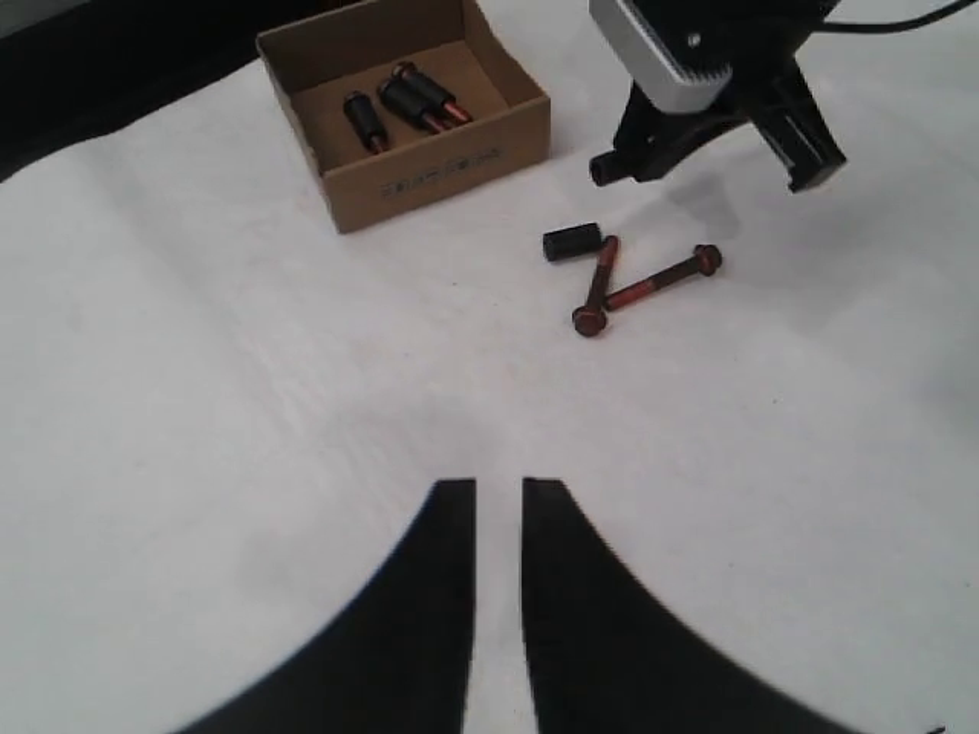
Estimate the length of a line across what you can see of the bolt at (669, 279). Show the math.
True size ≈ 7.1 cm
Edge pixels: (613, 311), (719, 252)
Size in pixels = √((719 - 613)² + (311 - 252)²) = 121 px
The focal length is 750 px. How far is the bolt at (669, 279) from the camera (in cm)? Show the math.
Distance = focal length × true size / size in pixels = 750 × 7.1 / 121 = 44.0 cm
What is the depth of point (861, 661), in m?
0.33
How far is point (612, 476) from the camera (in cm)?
38.4
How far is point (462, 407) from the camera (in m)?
0.41
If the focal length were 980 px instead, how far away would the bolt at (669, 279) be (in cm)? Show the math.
Distance = focal length × true size / size in pixels = 980 × 7.1 / 121 = 57.5 cm
